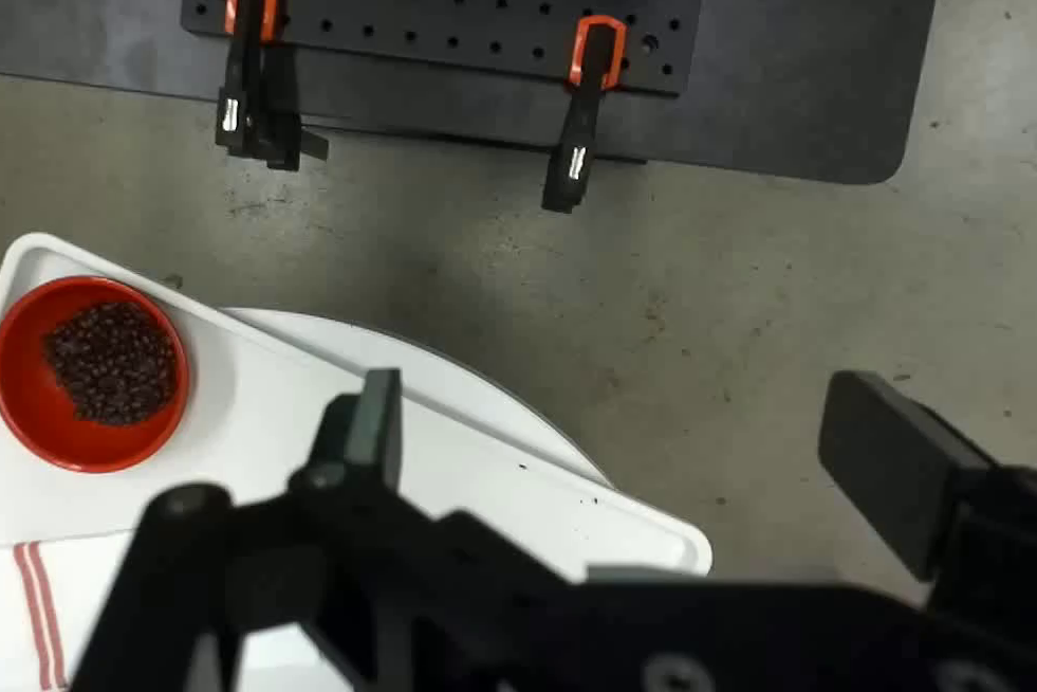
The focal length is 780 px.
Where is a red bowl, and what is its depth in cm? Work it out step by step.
Position in the image: (88, 447)
Opposite edges: (89, 276), (89, 472)
Span in pixels = 472 - 276 = 196 px
True span ≈ 16.3 cm
Depth = focal length * true span / span in pixels = 780 * 16.3 / 196 = 64.9 cm
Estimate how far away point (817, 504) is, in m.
1.459
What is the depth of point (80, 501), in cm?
70.1
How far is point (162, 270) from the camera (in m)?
1.452
